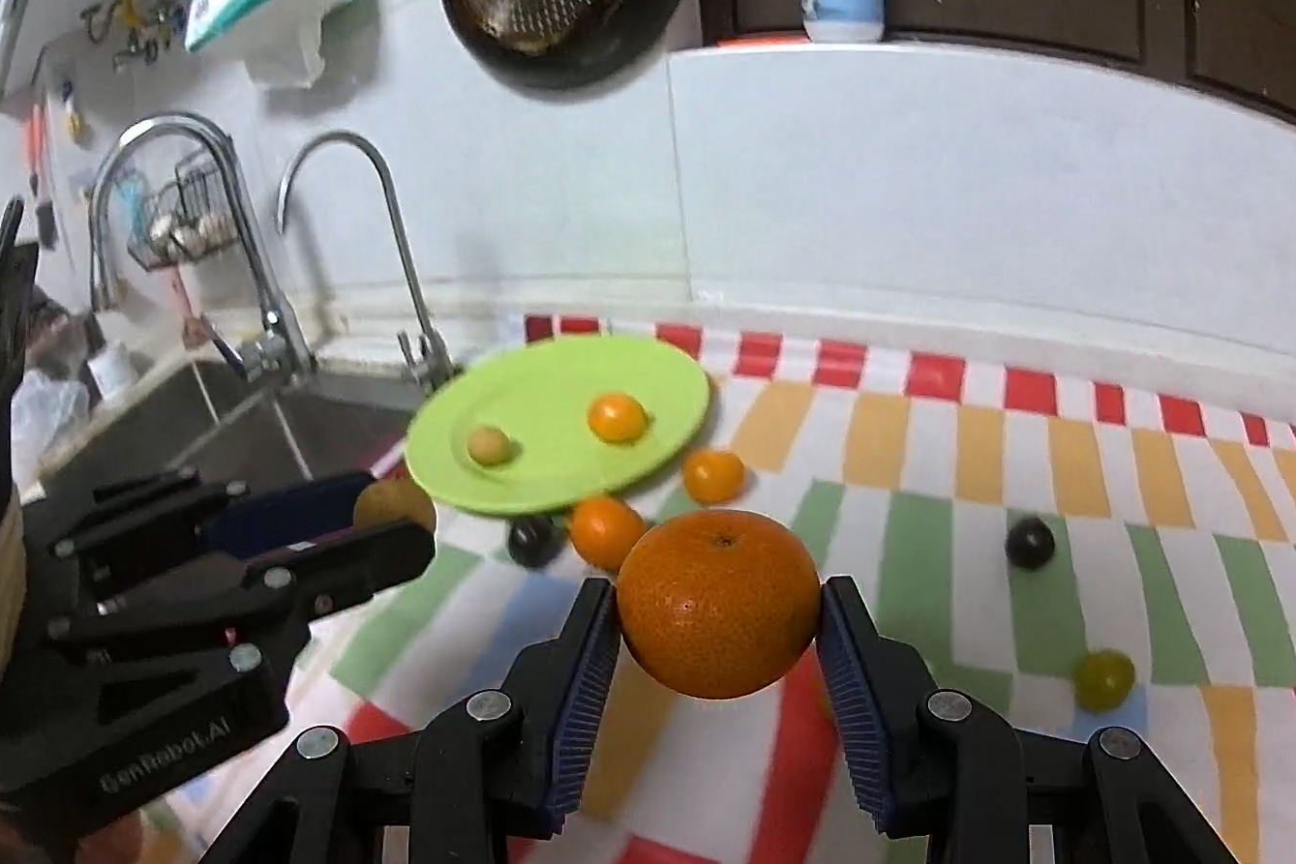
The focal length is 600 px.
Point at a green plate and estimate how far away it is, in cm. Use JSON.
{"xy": [533, 393], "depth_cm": 44.4}
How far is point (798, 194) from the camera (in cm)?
41.0
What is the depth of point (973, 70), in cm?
31.7
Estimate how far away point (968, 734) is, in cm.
6.5
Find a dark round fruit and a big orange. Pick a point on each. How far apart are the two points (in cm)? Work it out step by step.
Dark round fruit: pixel (1028, 546), depth ≈ 26.5 cm
Big orange: pixel (716, 589), depth ≈ 10.2 cm
Offset in the image plane ≈ 15.7 cm
Depth offset = 26.5 − 10.2 = 16.3 cm
Straight-line distance = √(offset in the image plane² + depth offset²) = √(15.7² + 16.3²) = 22.6 cm
